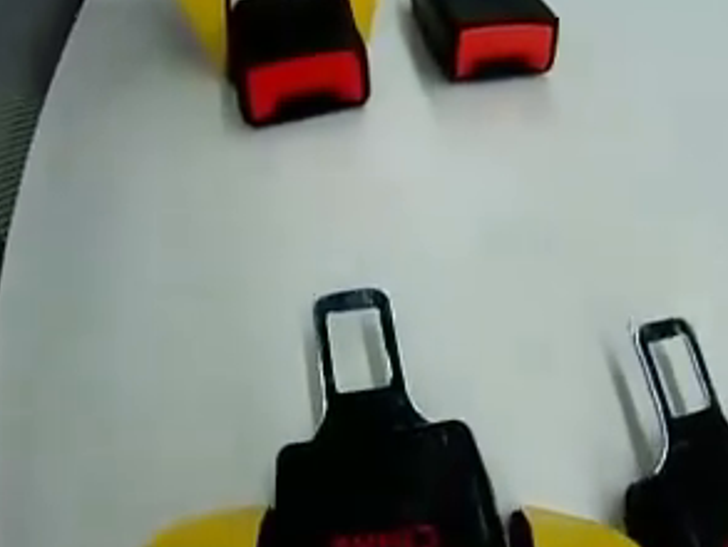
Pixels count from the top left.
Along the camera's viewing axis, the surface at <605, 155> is 20 cm out.
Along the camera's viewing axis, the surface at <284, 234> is 18 cm out.
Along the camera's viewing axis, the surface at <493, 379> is 15 cm out.
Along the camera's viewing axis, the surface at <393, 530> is 11 cm out.
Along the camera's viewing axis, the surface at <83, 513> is 13 cm out.
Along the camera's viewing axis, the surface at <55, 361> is 15 cm out.
